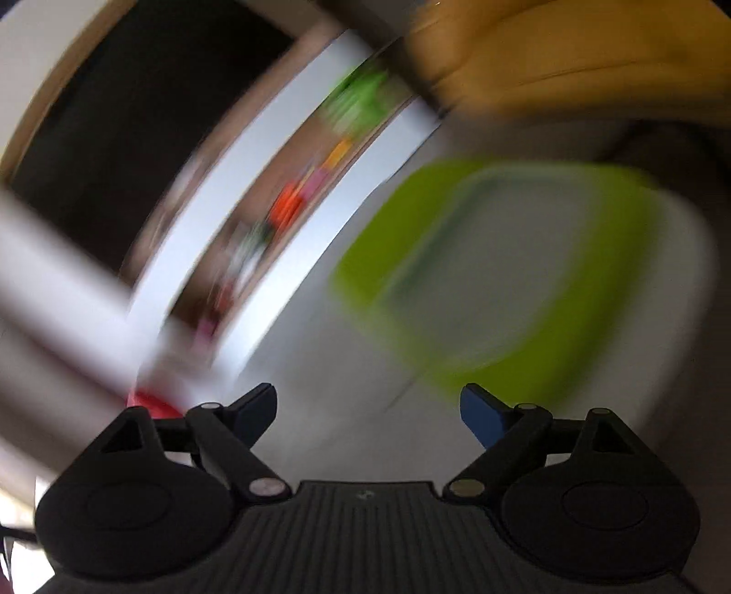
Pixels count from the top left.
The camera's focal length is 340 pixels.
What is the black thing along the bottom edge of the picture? A gripper with two fingers
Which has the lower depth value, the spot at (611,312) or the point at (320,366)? The spot at (611,312), it seems.
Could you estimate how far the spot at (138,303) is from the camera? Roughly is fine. Its depth is about 141 cm.
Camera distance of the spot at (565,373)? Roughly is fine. I'd say 17 cm.
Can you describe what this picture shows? A blurry, tilted indoor view from above a black gripper, with a green-bordered pale object on a grey surface, a mustard-coloured shape and white shelving holding colourful items.
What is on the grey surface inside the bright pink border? The border is lime green, not pink.
